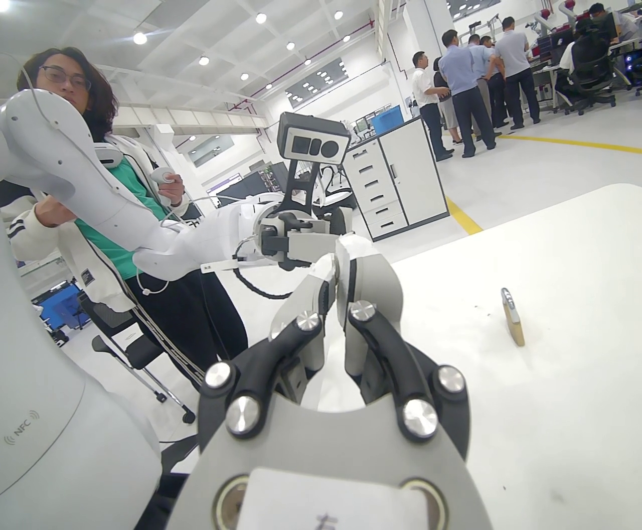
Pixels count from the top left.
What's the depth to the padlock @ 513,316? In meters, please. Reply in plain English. By my estimate, the padlock @ 513,316 is 0.26 m from the camera.
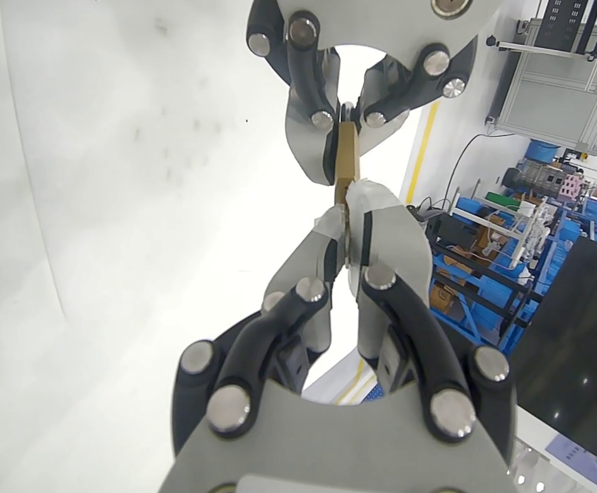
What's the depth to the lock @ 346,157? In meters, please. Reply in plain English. By my estimate, the lock @ 346,157 is 0.13 m from the camera.
